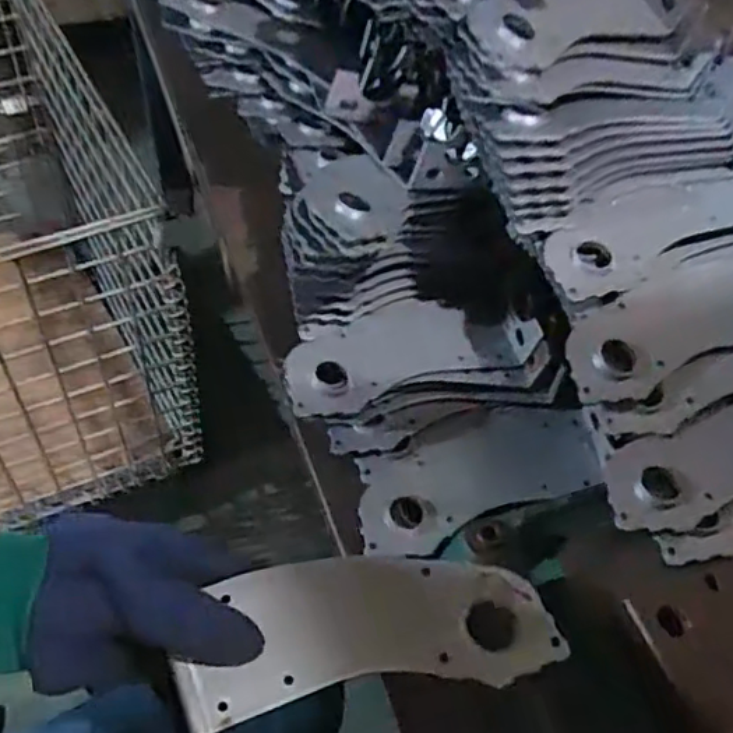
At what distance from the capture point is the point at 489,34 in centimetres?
43.7

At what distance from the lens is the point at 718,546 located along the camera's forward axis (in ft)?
1.379

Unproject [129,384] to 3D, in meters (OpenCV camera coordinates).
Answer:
(-0.300, 0.024, 0.966)

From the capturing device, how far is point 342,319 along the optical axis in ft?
1.724

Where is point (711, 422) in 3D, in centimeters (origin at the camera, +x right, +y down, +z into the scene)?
(19.9, 3.3, 46.2)

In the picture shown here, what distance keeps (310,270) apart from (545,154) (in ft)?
0.504

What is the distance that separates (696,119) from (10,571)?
1.590 feet

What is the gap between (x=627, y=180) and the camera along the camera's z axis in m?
0.499

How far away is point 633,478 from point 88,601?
287 mm

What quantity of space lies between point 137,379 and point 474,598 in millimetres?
700

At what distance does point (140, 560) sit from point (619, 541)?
258 millimetres

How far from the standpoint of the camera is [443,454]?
522 millimetres

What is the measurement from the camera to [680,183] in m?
0.515

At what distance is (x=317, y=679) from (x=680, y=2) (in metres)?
0.460

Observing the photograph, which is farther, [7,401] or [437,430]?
[7,401]

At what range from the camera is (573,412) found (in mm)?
538

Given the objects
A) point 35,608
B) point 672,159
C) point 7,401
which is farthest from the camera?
point 7,401

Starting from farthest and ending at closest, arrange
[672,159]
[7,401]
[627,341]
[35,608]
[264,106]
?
[7,401] > [264,106] > [672,159] > [627,341] > [35,608]

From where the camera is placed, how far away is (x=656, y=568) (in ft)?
1.370

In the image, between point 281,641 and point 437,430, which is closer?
point 281,641

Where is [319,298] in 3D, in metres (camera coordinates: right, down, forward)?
(-0.031, -0.044, 0.508)

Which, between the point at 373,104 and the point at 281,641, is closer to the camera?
the point at 281,641

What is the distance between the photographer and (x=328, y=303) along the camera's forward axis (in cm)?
51.3
